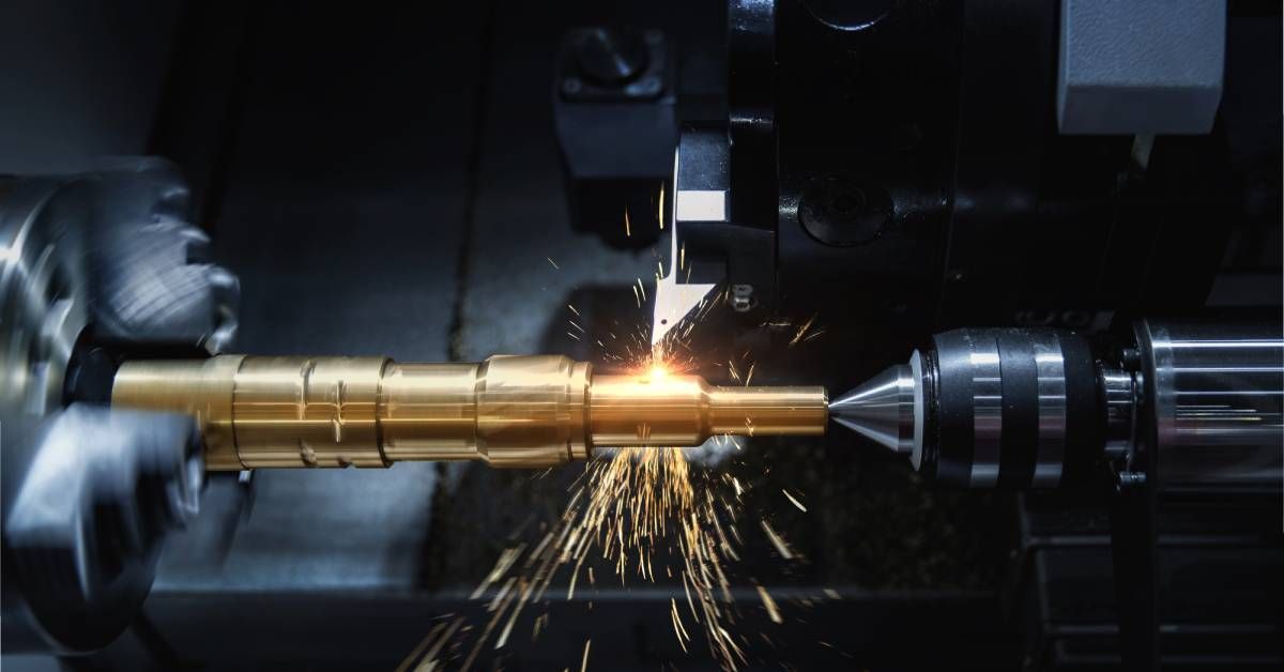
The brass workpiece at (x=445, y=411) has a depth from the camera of 616 mm.
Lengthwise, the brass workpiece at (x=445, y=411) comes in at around 260 mm.
